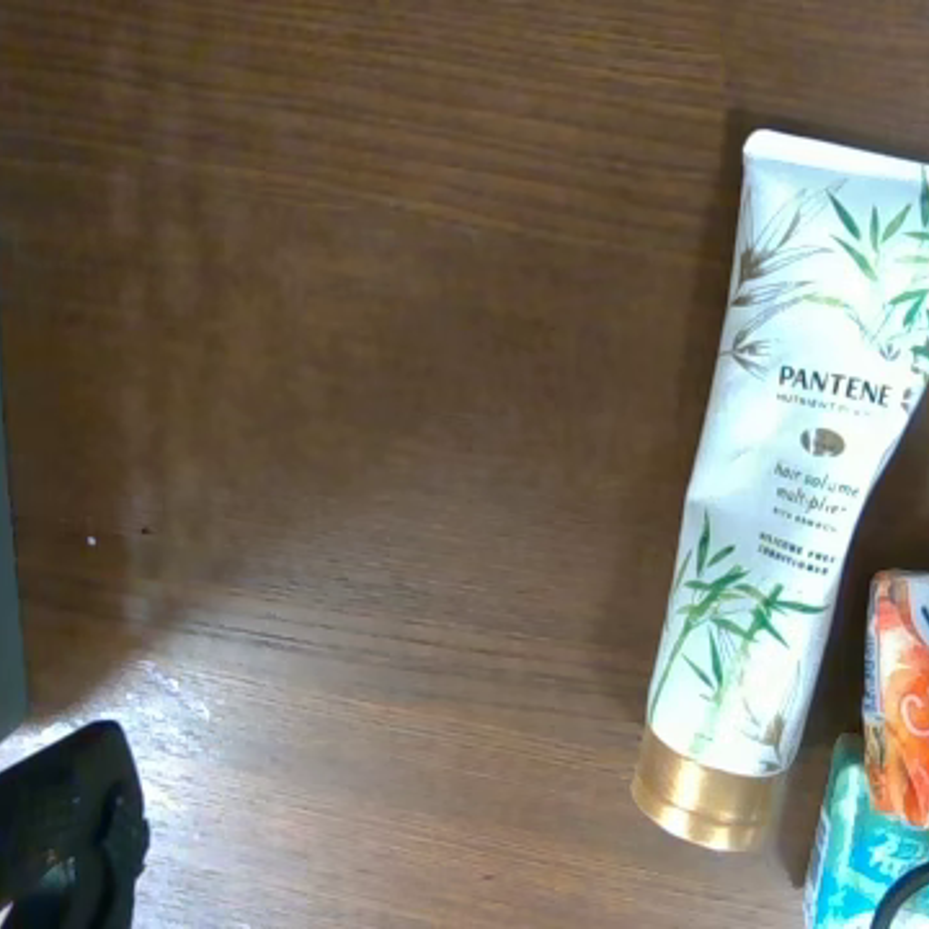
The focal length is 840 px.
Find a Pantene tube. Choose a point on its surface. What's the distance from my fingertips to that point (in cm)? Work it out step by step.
Where the fingertips would meet: pixel (548, 763), depth ~ 9.5 cm
Pantene tube: pixel (868, 228), depth ~ 23.4 cm
Forward = object depth - fingertip depth = 23.4 - 9.5 = 13.9 cm
Right of the fingertips ~ 8.8 cm
Down from the fingertips ~ -10.0 cm
Total distance = sqrt(forward**2 + right**2 + down**2) = sqrt(13.9**2 + 8.8**2 + (-10.0)**2) = 19.3 cm
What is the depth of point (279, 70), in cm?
26.4
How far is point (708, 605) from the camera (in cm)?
25.5
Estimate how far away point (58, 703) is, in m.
0.34
